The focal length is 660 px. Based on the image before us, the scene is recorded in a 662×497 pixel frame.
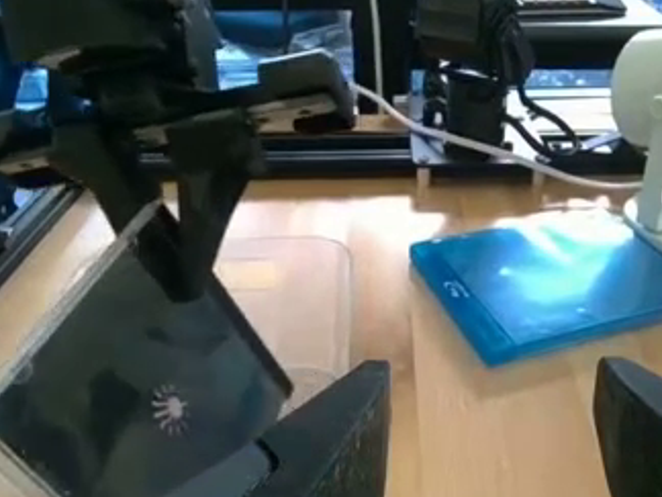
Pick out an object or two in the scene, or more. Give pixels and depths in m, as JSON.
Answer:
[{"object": "dark case", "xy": [144, 393], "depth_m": 0.276}]

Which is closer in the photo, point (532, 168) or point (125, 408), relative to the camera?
point (125, 408)

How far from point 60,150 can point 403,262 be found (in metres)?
0.257

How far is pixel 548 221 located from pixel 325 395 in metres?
0.477

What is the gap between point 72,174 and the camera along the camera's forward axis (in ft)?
1.077

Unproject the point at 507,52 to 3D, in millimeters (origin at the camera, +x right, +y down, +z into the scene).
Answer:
(153, -169, 562)

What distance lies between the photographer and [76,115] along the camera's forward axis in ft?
1.067

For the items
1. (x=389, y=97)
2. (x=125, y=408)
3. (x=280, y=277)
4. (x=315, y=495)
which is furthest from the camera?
(x=389, y=97)

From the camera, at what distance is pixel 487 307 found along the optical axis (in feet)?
1.398

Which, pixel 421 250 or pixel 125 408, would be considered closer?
pixel 125 408

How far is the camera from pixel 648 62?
454mm

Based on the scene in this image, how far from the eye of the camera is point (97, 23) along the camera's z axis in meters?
0.277

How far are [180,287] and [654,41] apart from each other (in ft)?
1.224

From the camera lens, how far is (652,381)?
88 millimetres

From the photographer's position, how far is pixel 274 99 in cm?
30.8

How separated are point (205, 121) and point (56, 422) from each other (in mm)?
144

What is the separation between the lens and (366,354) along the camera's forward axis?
0.407 meters

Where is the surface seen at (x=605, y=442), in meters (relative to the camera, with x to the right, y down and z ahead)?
(0.041, 0.029, 0.093)
